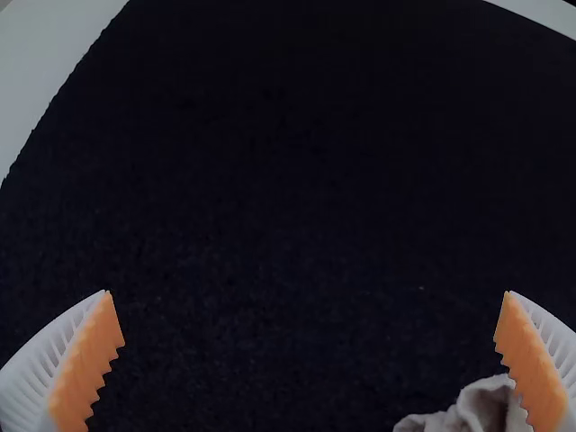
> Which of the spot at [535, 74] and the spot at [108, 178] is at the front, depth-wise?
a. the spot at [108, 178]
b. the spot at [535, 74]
a
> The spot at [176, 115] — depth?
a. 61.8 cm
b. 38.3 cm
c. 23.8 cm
b
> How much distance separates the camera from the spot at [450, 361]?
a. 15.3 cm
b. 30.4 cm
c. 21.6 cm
b
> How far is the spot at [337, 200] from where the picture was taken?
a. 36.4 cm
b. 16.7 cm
a
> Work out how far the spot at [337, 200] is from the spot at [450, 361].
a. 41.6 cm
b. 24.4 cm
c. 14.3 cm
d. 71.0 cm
c
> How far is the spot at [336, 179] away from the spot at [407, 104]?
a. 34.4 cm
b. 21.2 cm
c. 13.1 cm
c
